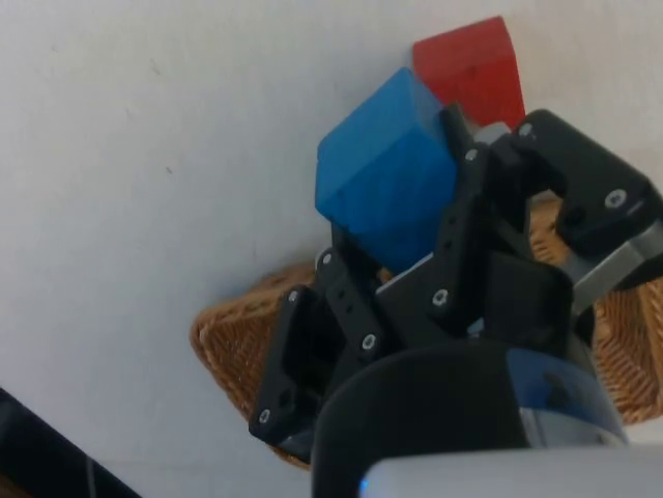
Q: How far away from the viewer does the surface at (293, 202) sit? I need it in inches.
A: Roughly 16.6 inches.
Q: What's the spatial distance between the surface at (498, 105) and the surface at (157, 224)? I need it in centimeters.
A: Just about 24.8 centimeters.
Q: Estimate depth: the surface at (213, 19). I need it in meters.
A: It's 0.346 meters away.
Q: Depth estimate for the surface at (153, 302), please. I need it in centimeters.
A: I'd say 49.5 centimeters.
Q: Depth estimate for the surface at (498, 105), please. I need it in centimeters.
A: 31.2 centimeters from the camera.
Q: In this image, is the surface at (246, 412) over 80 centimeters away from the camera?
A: nope
